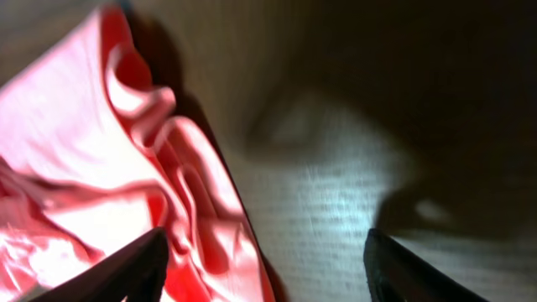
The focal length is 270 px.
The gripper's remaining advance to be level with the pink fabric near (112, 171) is 5.5 cm.
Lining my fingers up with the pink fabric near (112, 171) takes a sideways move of 8.2 cm left.
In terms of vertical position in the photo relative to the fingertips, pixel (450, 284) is further down.
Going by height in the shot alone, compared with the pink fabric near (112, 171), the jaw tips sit lower.
